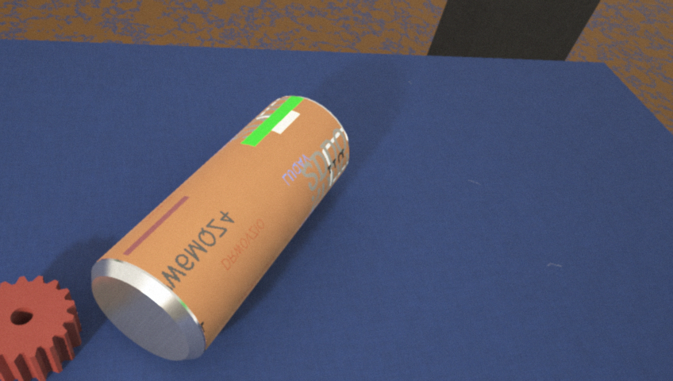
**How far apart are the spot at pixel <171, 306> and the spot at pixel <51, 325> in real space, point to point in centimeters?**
about 5.1 cm

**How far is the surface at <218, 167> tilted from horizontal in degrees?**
about 25 degrees

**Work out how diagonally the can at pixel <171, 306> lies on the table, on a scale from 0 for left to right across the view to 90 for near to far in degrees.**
about 63 degrees

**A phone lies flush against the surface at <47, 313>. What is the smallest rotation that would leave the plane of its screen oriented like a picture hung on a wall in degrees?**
about 90 degrees

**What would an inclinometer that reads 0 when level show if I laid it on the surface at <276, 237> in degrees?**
about 69 degrees

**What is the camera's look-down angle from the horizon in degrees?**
about 45 degrees

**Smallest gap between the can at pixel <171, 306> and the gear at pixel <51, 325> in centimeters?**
about 0.7 cm

